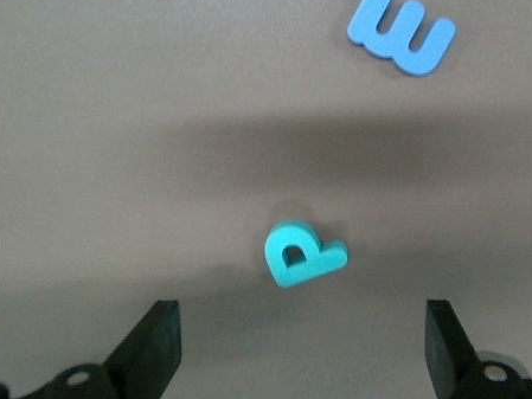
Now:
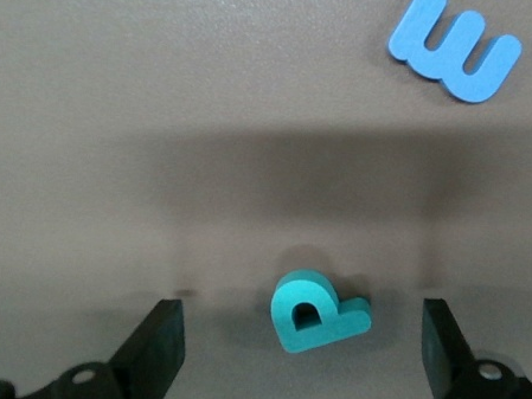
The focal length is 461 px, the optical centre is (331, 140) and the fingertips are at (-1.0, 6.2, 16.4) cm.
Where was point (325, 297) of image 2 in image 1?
[309, 240]
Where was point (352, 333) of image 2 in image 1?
[332, 267]
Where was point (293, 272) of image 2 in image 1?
[281, 221]
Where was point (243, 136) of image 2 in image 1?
[233, 114]
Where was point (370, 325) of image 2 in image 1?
[346, 260]
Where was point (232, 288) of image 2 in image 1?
[232, 239]
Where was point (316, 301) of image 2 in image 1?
[302, 243]
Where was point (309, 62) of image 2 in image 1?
[285, 48]
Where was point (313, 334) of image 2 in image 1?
[300, 270]
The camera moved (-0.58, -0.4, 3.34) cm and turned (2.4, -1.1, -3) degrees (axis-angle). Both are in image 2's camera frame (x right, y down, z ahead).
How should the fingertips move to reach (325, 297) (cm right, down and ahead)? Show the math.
In image 1: (309, 240)
Lens distortion: small
Corrected for the turn = (309, 240) rotated by (-2.4, 1.1, 3) degrees = (312, 259)
Disparity in y = 259 - 297 = -38 px
Pixels from centre = 259 - 140 = 119 px
Depth = (focal length * move down - pixels from centre * move ahead) / disparity = (461 * (-0.4) - 119 * 3.34) / (-38) = (-184.4 - 397.46) / (-38) = -581.86 / (-38) = 15.3 cm
Right of the camera = (x - centre x) * depth / focal length = (325 - 331) * 15.3 / 461 = -0.2 cm
Down from the camera = (y - centre y) * depth / focal length = (297 - 140) * 15.3 / 461 = 5.2 cm
Offset = (right, down, depth) - fingertips = (-0.2, 5.2, 15.3) - (-1.0, 6.2, 16.4) = (0.8, -1.0, -1.1) cm
Would the fingertips close on that exact spot? maybe
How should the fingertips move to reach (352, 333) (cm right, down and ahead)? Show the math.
In image 1: (332, 267)
Lens distortion: small
Corrected for the turn = (332, 267) rotated by (-2.4, 1.1, 3) degrees = (334, 288)
Disparity in y = 288 - 333 = -45 px
Pixels from centre = 288 - 140 = 148 px
Depth = (focal length * move down - pixels from centre * move ahead) / disparity = (461 * (-0.4) - 148 * 3.34) / (-45) = (-184.4 - 494.32) / (-45) = -678.72 / (-45) = 15.1 cm
Right of the camera = (x - centre x) * depth / focal length = (352 - 331) * 15.1 / 461 = 0.7 cm
Down from the camera = (y - centre y) * depth / focal length = (333 - 140) * 15.1 / 461 = 6.3 cm
Offset = (right, down, depth) - fingertips = (0.7, 6.3, 15.1) - (-1.0, 6.2, 16.4) = (1.7, 0.1, -1.3) cm
Would the fingertips close on that exact spot? yes
